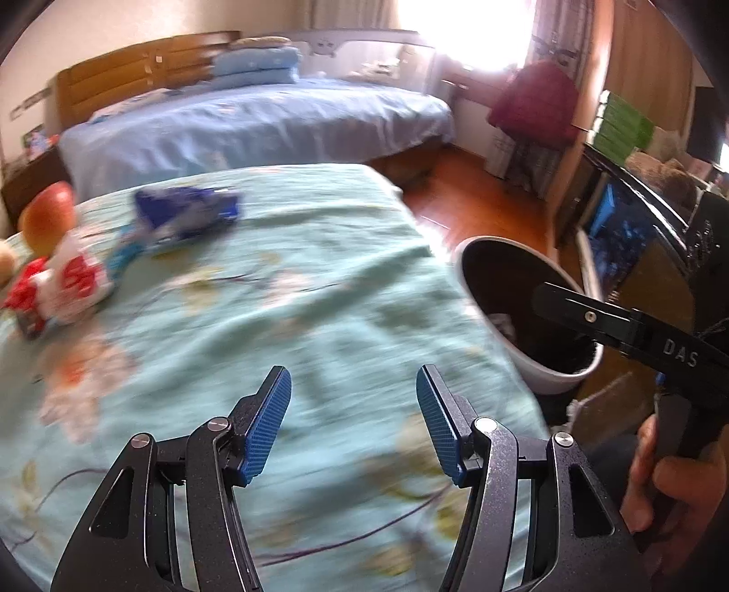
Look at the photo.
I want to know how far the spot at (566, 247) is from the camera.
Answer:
Roughly 35.1 in.
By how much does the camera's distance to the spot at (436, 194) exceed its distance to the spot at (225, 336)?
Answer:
Roughly 51.3 in.
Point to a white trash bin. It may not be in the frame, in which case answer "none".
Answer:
(524, 360)
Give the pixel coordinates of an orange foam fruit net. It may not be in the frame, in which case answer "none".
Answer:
none
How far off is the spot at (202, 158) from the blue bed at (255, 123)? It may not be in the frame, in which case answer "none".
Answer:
Roughly 5.9 in.
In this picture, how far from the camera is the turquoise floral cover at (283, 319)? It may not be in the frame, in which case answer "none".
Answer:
Roughly 6.9 in.
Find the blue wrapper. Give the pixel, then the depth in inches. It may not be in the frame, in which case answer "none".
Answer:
(187, 214), 7.7 in
